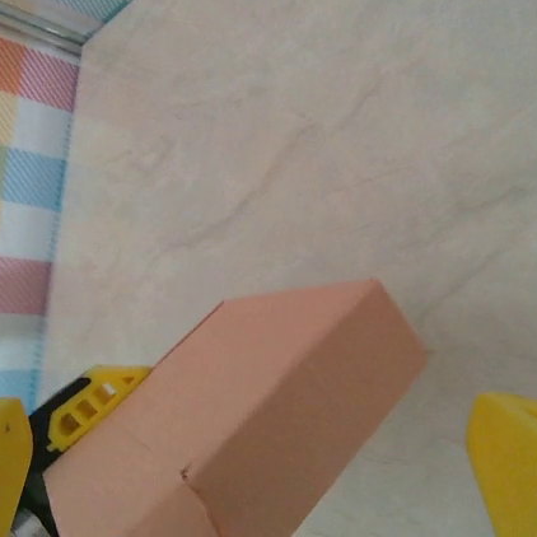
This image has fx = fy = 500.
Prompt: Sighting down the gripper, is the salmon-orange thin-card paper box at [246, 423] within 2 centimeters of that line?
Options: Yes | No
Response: No

